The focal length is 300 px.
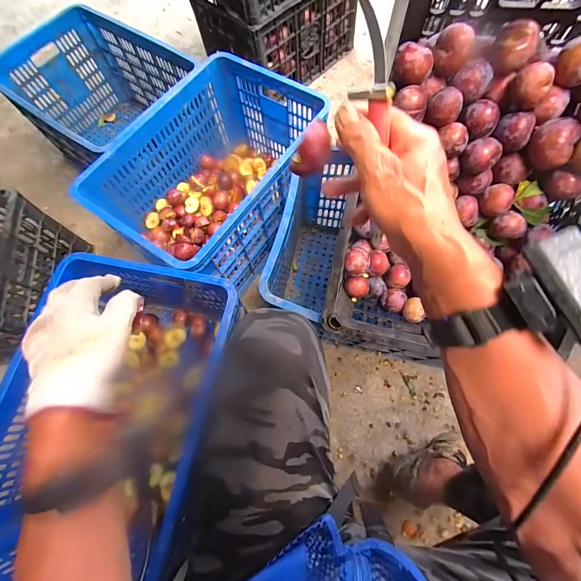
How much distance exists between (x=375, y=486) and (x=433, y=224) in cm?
72.5

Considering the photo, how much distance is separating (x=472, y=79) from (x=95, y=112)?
1.28 m

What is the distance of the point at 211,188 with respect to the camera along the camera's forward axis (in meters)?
0.89

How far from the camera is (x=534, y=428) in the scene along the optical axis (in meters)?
0.19

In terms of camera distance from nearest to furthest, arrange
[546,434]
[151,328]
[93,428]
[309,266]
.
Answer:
[546,434] → [93,428] → [151,328] → [309,266]

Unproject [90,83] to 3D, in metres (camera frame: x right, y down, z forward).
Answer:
(-0.730, -0.757, 1.093)

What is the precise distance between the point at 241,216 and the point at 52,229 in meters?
0.59

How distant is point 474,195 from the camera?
1.645 feet

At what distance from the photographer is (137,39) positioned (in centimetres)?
96.0

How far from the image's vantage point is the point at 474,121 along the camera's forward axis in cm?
44.4

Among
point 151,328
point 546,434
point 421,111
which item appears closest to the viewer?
point 546,434

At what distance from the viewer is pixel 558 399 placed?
0.614ft

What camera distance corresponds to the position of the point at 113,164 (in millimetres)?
719

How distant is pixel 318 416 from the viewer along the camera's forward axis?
36.9 centimetres

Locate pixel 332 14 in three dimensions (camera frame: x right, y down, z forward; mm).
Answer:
(147, -976, 1055)

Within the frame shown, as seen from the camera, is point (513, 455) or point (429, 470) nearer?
point (513, 455)

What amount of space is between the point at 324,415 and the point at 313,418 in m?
0.02

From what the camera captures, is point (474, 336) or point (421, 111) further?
point (421, 111)

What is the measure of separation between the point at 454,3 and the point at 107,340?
0.66 metres

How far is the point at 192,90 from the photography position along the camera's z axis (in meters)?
0.81

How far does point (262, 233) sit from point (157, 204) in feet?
1.13

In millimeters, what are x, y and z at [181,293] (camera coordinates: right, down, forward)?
(-297, 7, 812)

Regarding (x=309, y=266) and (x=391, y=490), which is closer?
(x=391, y=490)
